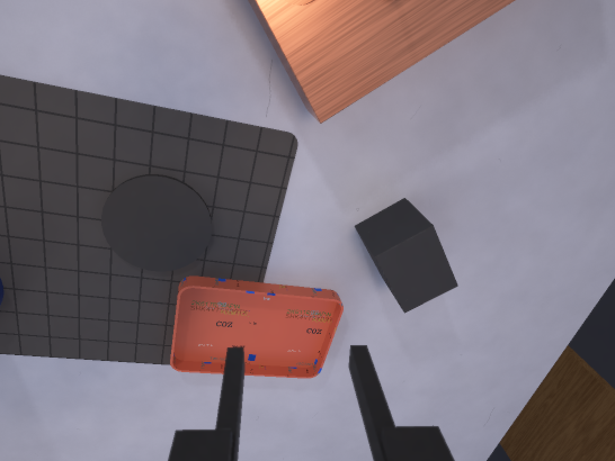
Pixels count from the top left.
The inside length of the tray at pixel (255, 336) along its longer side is 152 millimeters.
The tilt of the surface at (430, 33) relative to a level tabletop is 0 degrees.
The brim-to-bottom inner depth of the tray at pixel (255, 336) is 13 millimeters.
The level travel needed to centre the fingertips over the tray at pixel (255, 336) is 151 millimeters.
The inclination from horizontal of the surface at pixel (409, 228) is 90 degrees.
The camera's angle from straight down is 30 degrees.
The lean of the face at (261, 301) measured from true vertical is 90 degrees.
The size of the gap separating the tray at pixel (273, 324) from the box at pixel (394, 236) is 45 millimeters.
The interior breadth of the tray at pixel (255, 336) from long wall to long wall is 102 millimeters.
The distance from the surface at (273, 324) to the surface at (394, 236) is 154 millimeters.
